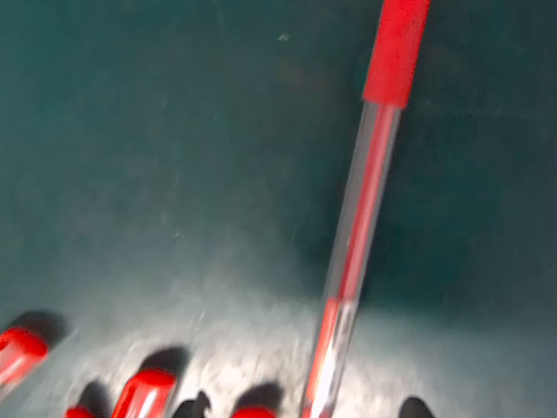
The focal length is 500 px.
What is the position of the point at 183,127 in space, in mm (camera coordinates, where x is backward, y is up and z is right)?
(-134, 21, -25)

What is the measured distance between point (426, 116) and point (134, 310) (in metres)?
0.094

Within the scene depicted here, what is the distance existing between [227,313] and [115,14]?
0.269 feet

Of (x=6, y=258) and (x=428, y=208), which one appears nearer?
(x=428, y=208)

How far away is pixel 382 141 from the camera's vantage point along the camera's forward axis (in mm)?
124

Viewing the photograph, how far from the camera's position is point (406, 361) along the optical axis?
0.448ft

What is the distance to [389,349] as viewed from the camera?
0.137 metres

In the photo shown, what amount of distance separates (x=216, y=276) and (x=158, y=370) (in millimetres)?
31

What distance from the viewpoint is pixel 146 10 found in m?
0.130

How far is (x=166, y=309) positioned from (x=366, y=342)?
0.056 metres

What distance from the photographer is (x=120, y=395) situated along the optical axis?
0.147m

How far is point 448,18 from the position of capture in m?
0.119

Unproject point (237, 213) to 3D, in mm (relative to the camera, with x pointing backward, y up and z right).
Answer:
(-136, 0, -11)

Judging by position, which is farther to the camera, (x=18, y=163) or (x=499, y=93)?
(x=18, y=163)

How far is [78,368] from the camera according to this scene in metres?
0.152

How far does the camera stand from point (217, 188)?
0.136m

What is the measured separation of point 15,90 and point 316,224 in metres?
0.091

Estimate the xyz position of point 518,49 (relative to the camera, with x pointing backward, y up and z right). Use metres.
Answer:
(-0.118, 0.037, 0.059)

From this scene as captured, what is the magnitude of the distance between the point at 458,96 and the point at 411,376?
69mm

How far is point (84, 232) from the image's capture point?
0.144m
